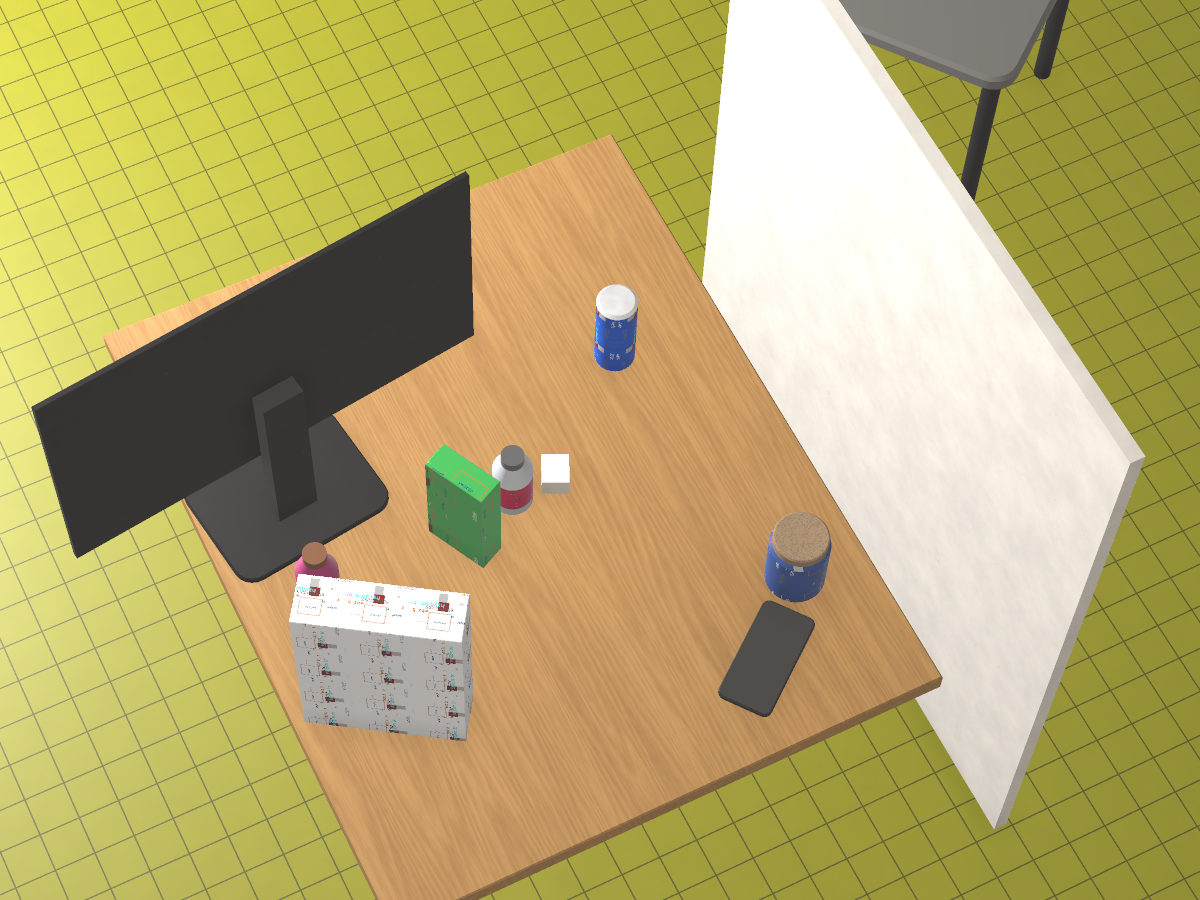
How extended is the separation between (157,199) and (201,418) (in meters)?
1.370

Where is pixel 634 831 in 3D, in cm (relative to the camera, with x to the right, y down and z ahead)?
(4.9, 54.5, 418.3)

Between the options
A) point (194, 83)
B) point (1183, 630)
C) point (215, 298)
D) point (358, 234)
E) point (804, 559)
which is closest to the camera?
point (358, 234)

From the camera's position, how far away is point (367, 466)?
3.697 meters

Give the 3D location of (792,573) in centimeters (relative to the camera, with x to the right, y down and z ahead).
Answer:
(23.4, 15.0, 355.6)

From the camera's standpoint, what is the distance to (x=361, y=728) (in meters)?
3.530

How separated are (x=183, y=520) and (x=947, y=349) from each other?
1336 mm

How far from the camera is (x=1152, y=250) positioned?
4692 millimetres

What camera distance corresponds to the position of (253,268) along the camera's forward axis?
182.52 inches

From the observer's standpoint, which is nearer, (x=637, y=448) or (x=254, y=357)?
(x=254, y=357)

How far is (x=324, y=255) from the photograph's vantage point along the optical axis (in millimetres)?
3285

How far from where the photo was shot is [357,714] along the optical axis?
3.495 metres

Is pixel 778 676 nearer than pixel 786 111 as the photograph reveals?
Yes

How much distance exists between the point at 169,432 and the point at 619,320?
614 mm

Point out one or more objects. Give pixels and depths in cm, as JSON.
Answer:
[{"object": "jar", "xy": [797, 557], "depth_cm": 353.6}, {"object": "bottle", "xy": [514, 479], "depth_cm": 360.9}]

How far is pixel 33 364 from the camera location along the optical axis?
14.895 feet

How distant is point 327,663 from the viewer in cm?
337.8

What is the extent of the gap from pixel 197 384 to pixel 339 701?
1.388 feet
